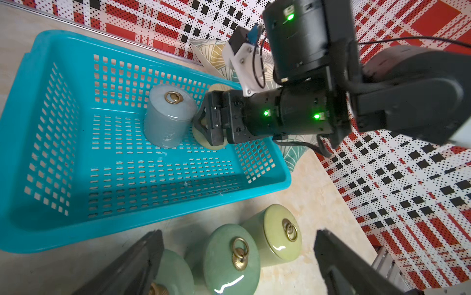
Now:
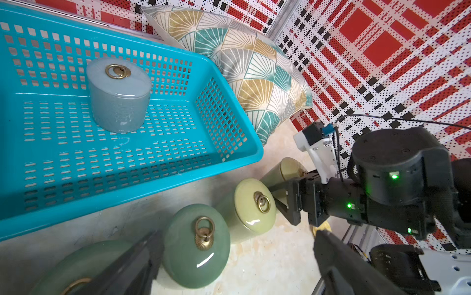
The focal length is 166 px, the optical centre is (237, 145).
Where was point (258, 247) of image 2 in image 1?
[278, 275]
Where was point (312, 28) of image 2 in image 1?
hidden
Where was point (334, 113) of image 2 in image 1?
[357, 145]
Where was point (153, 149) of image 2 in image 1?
[189, 165]
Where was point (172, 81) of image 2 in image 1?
hidden
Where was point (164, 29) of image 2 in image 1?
[207, 59]
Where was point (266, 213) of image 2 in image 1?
[294, 241]
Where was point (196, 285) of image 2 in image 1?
out of view
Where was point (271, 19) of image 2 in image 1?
hidden
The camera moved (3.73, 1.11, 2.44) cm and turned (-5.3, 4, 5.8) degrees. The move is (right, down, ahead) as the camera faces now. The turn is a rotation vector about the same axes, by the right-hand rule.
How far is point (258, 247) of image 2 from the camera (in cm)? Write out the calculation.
Match in image 1: (278, 275)
Lens distortion: small, but non-square pixels can throw off triangulation
Estimated depth ≈ 31.4 cm
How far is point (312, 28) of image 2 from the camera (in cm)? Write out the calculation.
Match in image 1: hidden, so can't triangulate
Estimated depth ≈ 64.7 cm
